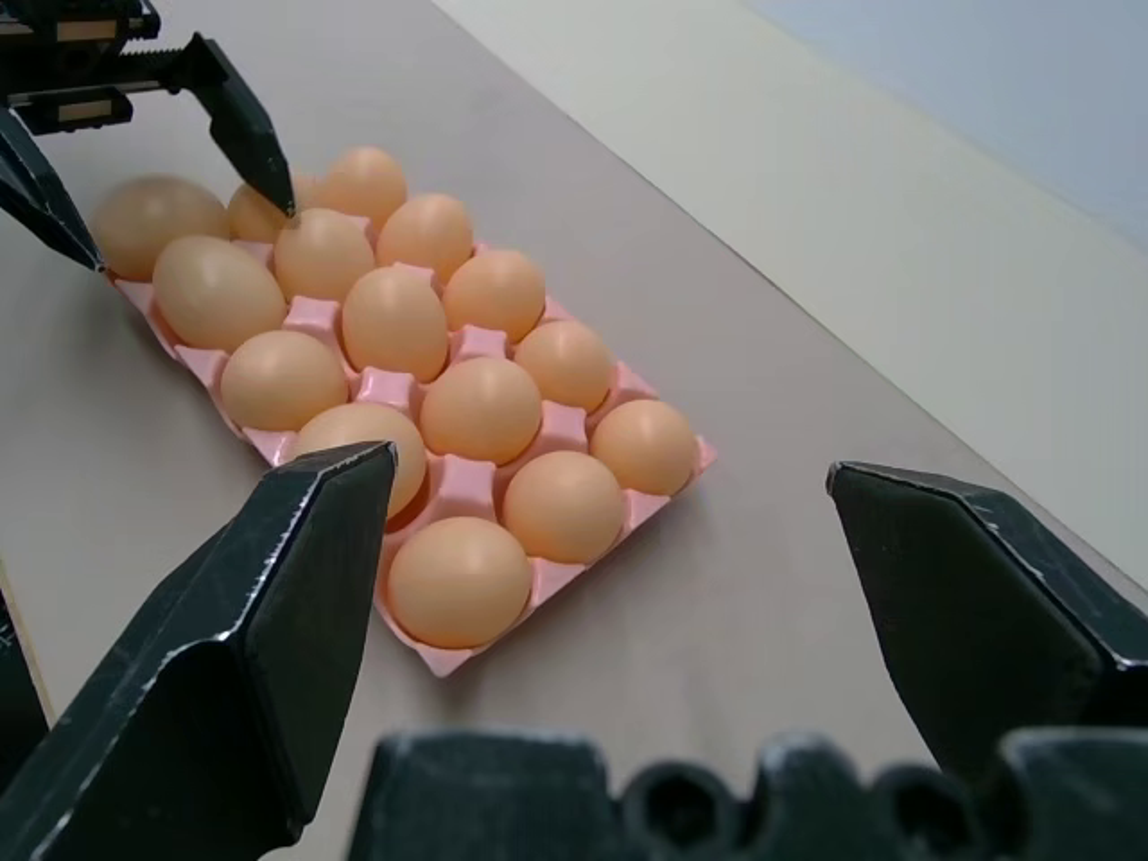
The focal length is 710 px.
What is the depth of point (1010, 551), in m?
0.067
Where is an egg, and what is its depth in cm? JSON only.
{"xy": [460, 574], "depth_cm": 20.4}
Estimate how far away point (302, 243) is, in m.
0.281
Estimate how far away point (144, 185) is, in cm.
27.1
